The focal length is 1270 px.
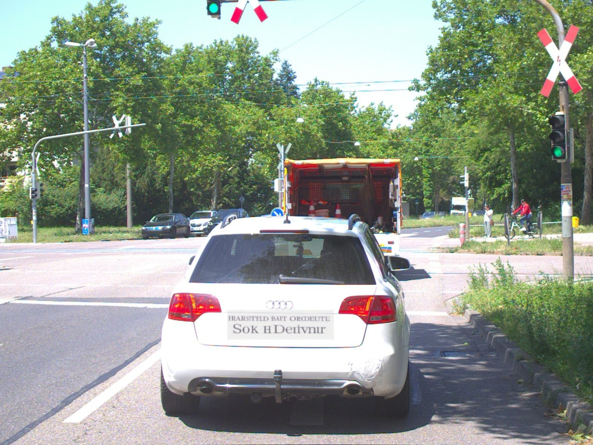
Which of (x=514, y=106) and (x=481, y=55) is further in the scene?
(x=481, y=55)

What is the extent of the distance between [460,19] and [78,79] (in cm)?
2205

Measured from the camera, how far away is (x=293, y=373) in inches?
313

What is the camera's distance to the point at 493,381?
1114 cm

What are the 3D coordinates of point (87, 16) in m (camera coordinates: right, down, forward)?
(-12.58, -12.32, 76.41)

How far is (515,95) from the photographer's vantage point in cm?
6058

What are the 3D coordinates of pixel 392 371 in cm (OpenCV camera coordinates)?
(60, 93, 801)

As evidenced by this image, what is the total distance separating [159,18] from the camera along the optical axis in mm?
77195

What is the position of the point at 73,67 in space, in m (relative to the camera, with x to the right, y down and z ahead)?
(-12.88, -8.91, 73.64)

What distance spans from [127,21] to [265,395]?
7001 cm

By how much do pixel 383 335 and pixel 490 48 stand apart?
6086 cm

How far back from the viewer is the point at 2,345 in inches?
546

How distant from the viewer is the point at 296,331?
8.02 m

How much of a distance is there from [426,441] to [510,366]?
4.18 m

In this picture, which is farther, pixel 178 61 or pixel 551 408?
pixel 178 61

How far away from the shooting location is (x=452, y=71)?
69.1 m

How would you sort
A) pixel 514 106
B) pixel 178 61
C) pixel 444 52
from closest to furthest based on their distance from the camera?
1. pixel 514 106
2. pixel 444 52
3. pixel 178 61

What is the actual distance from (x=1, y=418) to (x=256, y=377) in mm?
2164

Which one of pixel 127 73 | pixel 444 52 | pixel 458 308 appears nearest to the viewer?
pixel 458 308

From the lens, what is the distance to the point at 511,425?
29.4 feet

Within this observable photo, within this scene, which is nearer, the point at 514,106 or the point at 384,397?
the point at 384,397

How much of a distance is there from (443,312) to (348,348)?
408 inches

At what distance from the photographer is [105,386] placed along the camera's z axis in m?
10.7
